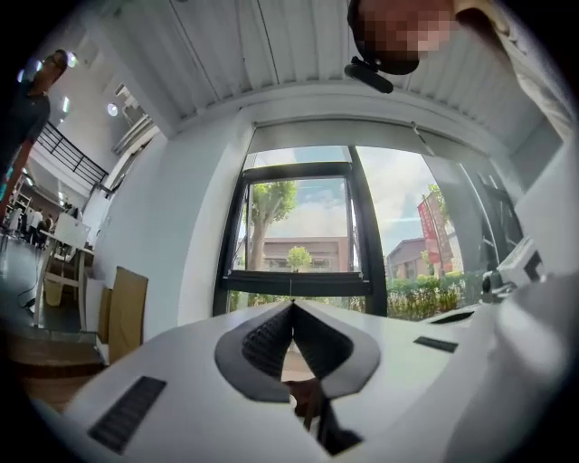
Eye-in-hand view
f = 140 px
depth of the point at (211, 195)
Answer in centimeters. 71.4 cm
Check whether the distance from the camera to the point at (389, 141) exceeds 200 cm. No
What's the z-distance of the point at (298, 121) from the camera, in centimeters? 113.6 cm
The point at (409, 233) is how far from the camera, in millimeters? 715 mm
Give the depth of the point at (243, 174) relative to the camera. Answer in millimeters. 1032 mm
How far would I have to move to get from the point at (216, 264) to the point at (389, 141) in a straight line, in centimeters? 164.0 cm
